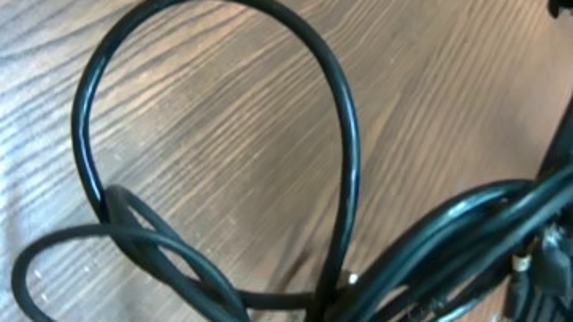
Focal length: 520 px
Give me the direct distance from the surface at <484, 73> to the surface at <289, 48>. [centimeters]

23.0 cm

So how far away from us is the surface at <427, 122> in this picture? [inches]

16.3 in

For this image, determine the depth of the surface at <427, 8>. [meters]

0.453 m

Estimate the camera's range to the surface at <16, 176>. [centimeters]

24.5 cm

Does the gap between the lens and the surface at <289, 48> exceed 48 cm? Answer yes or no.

no

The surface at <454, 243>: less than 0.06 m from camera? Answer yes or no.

no

